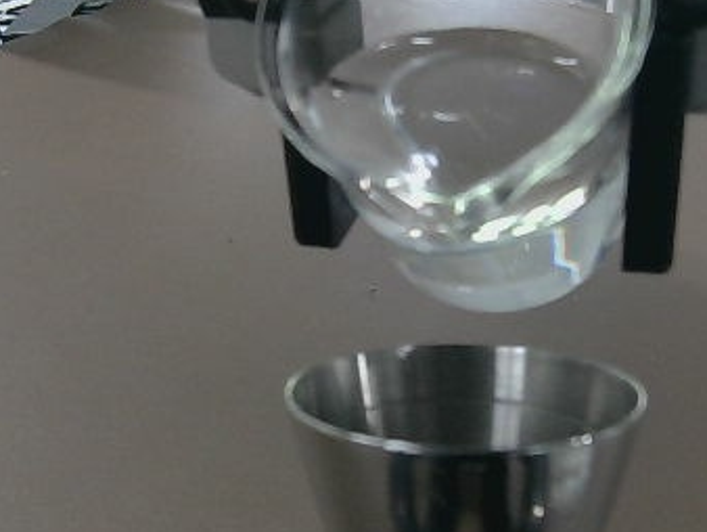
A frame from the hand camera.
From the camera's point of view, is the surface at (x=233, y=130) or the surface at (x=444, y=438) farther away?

the surface at (x=233, y=130)

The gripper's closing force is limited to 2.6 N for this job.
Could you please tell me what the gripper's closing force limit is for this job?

The gripper's closing force is limited to 2.6 N.

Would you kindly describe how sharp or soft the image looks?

The image looks somewhat soft and grainy, without much fine detail.

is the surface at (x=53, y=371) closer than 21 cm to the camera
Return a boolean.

false

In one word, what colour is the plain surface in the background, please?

Brown

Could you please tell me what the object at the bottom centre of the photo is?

It is a shiny metal cup with an open, round top.

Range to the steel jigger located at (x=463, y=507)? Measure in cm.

11.2 cm

